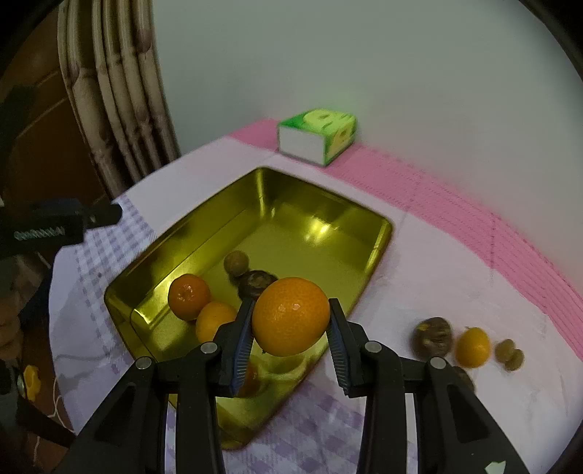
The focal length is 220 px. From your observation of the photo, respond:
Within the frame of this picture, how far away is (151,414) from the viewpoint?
0.147ft

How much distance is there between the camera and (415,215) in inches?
10.93

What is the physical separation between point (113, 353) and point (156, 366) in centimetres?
17.3

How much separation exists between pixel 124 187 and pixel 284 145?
0.951 metres

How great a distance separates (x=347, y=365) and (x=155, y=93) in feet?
3.800

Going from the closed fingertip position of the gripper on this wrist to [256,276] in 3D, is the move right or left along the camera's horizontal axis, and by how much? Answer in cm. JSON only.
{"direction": "left", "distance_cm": 3.0}

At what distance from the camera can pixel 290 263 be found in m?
0.230

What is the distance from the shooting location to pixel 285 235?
0.254 meters

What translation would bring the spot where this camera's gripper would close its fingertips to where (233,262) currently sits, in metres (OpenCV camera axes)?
(-0.055, -0.022, 0.080)

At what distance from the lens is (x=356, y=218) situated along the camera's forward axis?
0.229m

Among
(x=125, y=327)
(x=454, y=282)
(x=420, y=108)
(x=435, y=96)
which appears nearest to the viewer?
(x=125, y=327)

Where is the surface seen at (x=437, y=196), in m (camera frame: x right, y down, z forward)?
(0.244, -0.084, 0.308)

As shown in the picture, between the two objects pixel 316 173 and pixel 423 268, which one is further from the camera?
pixel 316 173

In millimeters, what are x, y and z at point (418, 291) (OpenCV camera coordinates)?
(135, 46, 205)

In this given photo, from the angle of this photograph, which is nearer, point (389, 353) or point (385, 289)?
point (389, 353)

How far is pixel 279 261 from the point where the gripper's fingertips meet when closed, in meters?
0.106

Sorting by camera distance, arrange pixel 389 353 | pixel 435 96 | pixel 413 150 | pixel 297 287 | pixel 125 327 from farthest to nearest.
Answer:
1. pixel 413 150
2. pixel 435 96
3. pixel 125 327
4. pixel 297 287
5. pixel 389 353

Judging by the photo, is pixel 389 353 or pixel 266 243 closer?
pixel 389 353

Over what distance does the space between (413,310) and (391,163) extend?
0.288 metres

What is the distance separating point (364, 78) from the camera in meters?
0.304

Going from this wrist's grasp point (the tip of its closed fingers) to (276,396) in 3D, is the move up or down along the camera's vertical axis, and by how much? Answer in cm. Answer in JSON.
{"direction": "down", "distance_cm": 8.1}

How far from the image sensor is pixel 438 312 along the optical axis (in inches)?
7.38

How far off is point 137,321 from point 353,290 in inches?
8.73

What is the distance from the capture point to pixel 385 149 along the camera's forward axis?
38.0 centimetres

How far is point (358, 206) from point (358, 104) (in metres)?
0.273

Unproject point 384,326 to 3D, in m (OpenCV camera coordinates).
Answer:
(0.087, 0.072, 0.184)

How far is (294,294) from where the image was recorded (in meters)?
0.099
